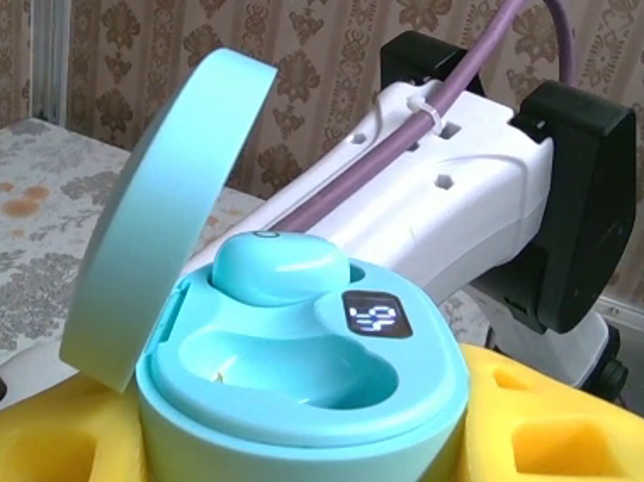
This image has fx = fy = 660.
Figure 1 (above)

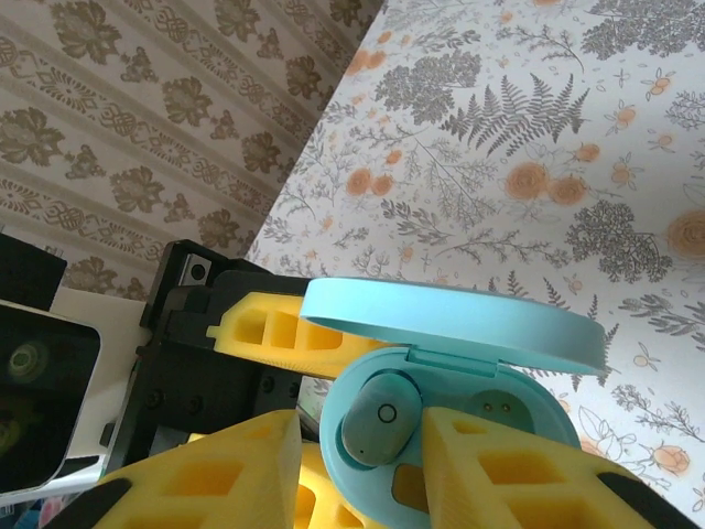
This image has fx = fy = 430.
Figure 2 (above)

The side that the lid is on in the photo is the right.
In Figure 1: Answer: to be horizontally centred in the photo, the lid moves right.
